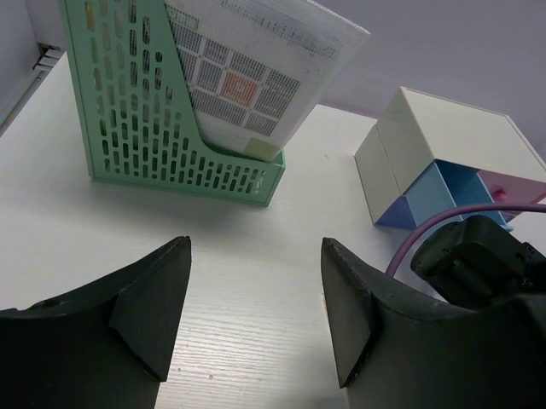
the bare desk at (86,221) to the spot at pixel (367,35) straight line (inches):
15.0
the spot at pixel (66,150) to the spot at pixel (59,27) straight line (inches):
11.7
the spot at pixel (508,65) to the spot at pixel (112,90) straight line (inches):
30.2
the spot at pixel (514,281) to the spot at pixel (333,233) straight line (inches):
11.6
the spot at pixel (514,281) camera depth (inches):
9.6
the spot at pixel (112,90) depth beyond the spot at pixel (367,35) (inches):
3.2
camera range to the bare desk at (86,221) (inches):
16.6
